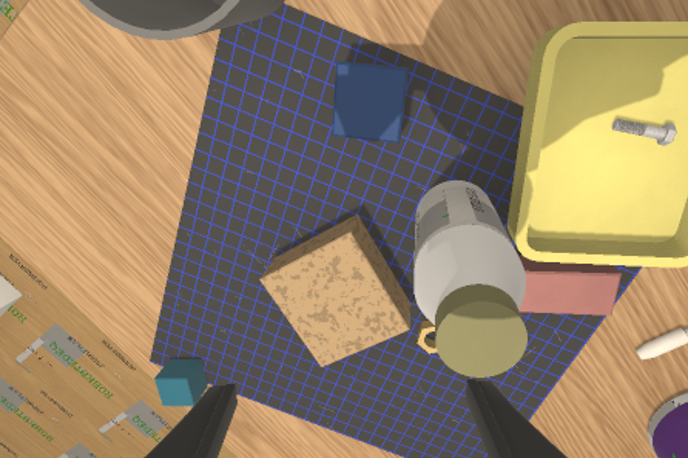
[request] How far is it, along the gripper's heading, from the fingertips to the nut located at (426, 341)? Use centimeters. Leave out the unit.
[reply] 17.0
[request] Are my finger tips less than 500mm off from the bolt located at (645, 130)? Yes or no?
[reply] Yes
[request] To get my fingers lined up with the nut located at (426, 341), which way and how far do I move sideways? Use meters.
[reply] right: 0.050
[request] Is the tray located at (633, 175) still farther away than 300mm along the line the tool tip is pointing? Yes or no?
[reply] No
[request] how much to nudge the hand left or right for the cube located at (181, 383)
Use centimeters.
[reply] left: 11.8
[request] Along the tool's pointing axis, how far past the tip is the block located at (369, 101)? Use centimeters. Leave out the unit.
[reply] 13.4
